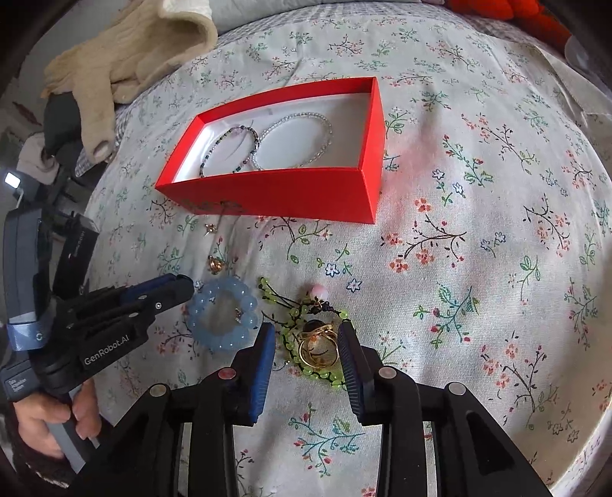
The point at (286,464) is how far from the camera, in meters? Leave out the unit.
0.117
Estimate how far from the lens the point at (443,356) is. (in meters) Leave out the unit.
0.119
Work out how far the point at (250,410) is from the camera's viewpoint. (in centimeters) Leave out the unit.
6.5
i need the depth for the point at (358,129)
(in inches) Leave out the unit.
5.0
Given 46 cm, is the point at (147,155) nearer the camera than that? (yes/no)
Yes.
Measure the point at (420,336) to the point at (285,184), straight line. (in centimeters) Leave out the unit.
12.0
